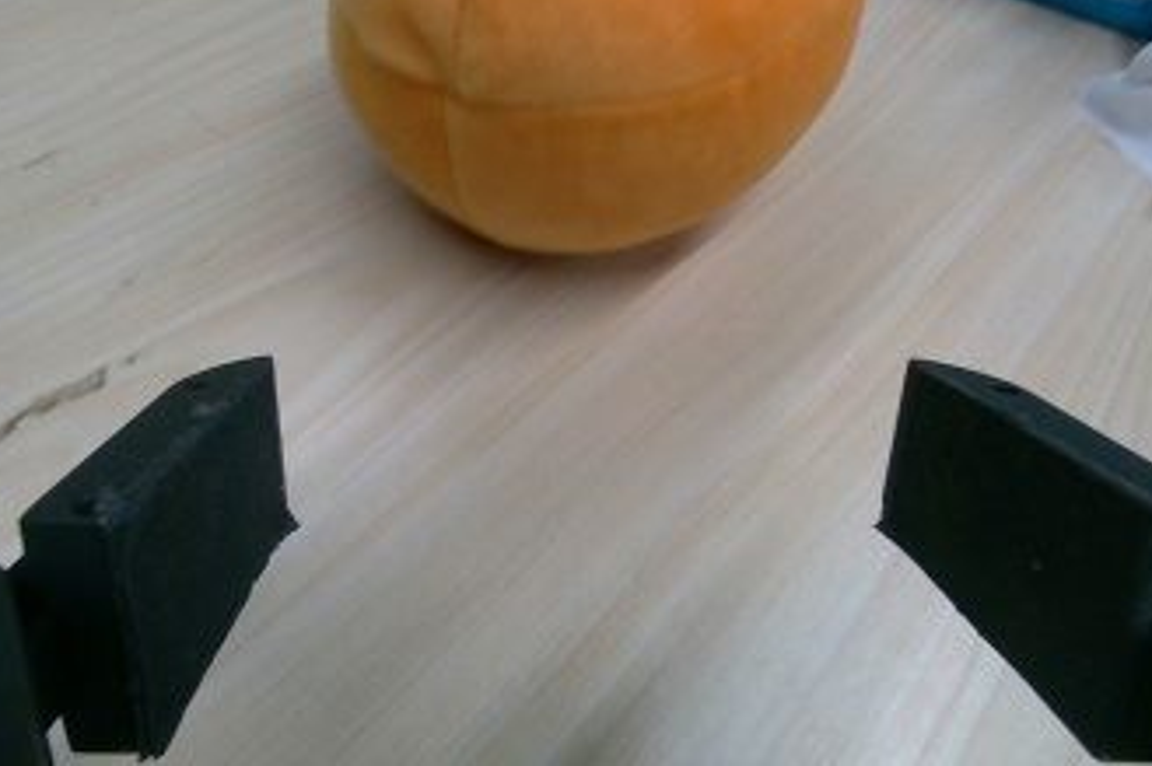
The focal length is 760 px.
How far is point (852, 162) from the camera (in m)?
0.25
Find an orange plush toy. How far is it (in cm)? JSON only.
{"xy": [600, 85], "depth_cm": 14.3}
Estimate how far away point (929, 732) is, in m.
0.14
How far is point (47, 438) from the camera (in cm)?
16.8
